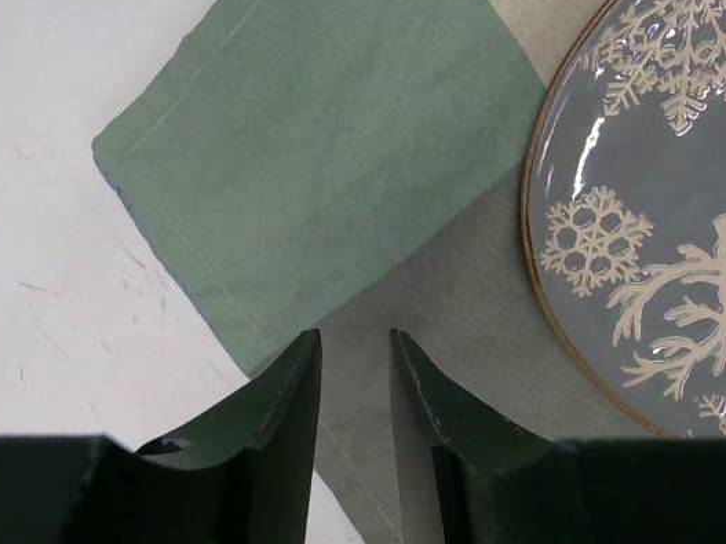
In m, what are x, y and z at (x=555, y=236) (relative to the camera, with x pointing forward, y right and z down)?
(0.222, 0.079, -0.015)

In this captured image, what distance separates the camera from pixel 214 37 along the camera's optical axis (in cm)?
26.9

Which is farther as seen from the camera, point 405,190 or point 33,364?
point 33,364

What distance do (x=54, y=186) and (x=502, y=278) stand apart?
0.287m

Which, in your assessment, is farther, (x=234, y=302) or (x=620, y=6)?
(x=234, y=302)

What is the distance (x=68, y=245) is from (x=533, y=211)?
294mm

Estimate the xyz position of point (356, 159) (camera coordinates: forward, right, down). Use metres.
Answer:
(0.258, -0.003, -0.054)

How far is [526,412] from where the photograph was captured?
252mm

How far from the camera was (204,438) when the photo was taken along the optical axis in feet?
0.243

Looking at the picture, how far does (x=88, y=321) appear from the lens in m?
0.361

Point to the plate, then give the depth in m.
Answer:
(686,216), 0.210 m

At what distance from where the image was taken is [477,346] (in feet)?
0.826

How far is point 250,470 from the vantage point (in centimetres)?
6.0

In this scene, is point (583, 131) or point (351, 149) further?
point (351, 149)

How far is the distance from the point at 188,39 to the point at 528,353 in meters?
0.229

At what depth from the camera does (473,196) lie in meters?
0.237

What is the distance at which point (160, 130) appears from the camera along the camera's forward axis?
0.963 feet
